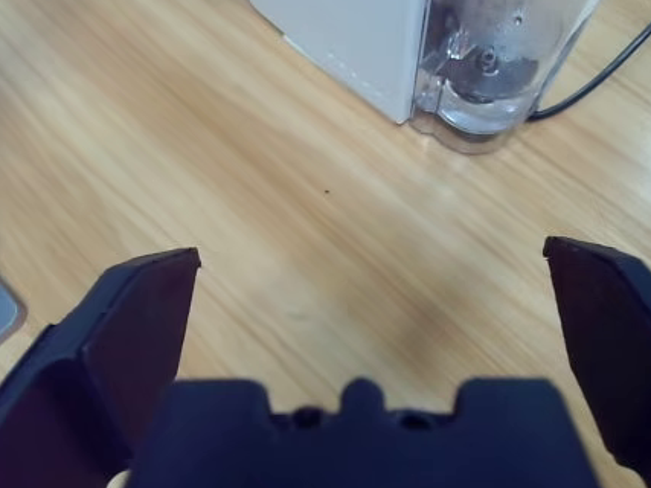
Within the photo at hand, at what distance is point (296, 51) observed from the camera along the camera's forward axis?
371mm

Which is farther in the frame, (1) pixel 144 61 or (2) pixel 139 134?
(1) pixel 144 61

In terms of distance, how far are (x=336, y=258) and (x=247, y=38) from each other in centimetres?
20.1

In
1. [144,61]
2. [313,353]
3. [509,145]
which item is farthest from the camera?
[144,61]

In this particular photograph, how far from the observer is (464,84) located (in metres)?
0.27

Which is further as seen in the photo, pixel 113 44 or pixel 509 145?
pixel 113 44

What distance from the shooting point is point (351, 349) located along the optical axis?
279 millimetres

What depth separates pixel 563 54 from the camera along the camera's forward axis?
0.858 feet

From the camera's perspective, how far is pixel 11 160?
1.154 feet

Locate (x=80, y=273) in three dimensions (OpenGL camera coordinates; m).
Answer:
(-0.163, -0.020, -0.313)

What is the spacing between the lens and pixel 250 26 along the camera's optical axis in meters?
0.38

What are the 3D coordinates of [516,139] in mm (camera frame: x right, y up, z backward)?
(139, 76, -326)

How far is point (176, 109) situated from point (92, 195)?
3.48 inches

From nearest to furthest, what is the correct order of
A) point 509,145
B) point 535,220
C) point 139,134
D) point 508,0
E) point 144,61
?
1. point 508,0
2. point 535,220
3. point 509,145
4. point 139,134
5. point 144,61

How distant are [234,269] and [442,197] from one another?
0.495ft

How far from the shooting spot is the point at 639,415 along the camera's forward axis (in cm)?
7.5

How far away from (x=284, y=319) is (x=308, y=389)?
0.05 metres

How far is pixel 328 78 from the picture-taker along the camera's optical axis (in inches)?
14.15

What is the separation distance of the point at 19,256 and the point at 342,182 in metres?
0.23

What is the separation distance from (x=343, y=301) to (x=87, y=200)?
195mm

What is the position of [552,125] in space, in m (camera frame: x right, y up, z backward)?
(0.167, 0.087, -0.328)

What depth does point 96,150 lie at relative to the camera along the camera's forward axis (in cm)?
34.9
